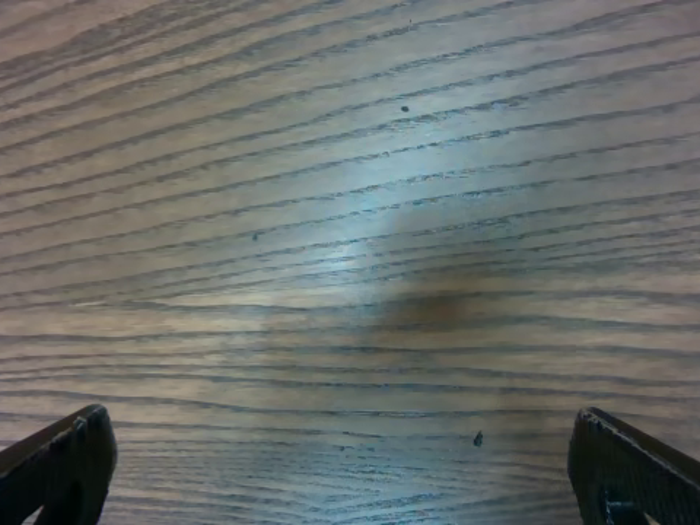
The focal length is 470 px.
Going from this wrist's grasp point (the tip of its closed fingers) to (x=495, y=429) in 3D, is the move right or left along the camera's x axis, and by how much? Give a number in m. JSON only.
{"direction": "right", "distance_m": 0.050}

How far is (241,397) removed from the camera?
167 mm

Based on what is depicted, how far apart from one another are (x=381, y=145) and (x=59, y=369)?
0.481ft

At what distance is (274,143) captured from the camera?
0.162m

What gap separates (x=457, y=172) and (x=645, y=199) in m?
0.057

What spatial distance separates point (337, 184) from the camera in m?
0.159

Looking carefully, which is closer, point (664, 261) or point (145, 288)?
point (664, 261)

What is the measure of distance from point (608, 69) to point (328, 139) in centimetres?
9.0

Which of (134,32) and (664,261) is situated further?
(134,32)

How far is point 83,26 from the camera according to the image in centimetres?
17.0

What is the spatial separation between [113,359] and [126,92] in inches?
3.87

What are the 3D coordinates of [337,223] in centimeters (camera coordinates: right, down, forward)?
(-0.4, -1.3, 16.0)

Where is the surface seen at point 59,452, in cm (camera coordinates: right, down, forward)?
(-4.8, 3.1, 7.6)

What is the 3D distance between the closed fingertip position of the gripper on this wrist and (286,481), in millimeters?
86

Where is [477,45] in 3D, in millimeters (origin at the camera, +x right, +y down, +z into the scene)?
(41, -69, 151)

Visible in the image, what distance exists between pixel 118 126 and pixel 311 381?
11.5 cm

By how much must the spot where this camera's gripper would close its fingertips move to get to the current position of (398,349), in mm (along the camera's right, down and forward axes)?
(19, -5, 64)

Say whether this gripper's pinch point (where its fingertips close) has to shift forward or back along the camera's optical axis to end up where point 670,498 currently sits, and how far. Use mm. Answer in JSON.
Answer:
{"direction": "back", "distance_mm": 26}

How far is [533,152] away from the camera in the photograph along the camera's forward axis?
0.493ft

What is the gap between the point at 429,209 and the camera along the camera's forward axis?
15.5 cm

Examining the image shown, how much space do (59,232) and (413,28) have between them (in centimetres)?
14.7

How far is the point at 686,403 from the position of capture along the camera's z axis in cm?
14.8

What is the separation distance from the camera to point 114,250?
0.172m

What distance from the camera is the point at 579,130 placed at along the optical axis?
0.148m
